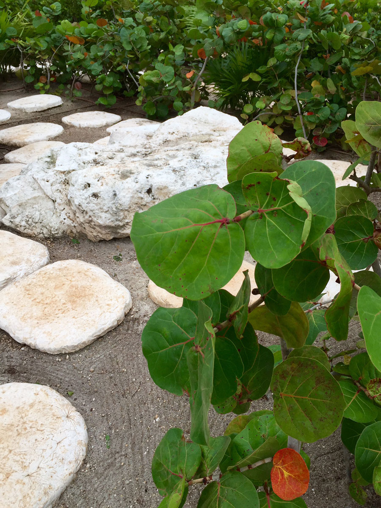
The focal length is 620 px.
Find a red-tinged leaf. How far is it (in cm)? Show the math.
Location: (289, 474)
Edge pixels: (286, 448), (291, 499)
Span in pixels = sqrt((291 - 286)**2 + (499 - 448)**2) = 51 px
Real span ~ 8.2 cm
Depth = focal length * real span / span in pixels = 620 * 8.2 / 51 = 99.7 cm
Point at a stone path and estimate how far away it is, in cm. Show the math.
Location: (35, 102)
Edge pixels: (7, 106), (61, 100)
Span in pixels = sqrt((61 - 7)**2 + (106 - 100)**2) = 54 px
Real span ~ 36.4 cm
Depth = focal length * real span / span in pixels = 620 * 36.4 / 54 = 417.9 cm
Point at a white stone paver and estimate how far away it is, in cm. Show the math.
Location: (32, 152)
Edge pixels: (0, 167), (64, 142)
Span in pixels = sqrt((64 - 0)**2 + (167 - 142)**2) = 69 px
Real span ~ 34.9 cm
Depth = focal length * real span / span in pixels = 620 * 34.9 / 69 = 313.6 cm
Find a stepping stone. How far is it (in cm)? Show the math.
Location: (230, 287)
Edge pixels: (150, 299), (253, 278)
Span in pixels = sqrt((253 - 150)**2 + (299 - 278)**2) = 105 px
Real span ~ 34.7 cm
Depth = focal length * real span / span in pixels = 620 * 34.7 / 105 = 204.9 cm
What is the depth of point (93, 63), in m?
4.085
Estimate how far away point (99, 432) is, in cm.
169.3
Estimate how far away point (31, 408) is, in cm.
167.4
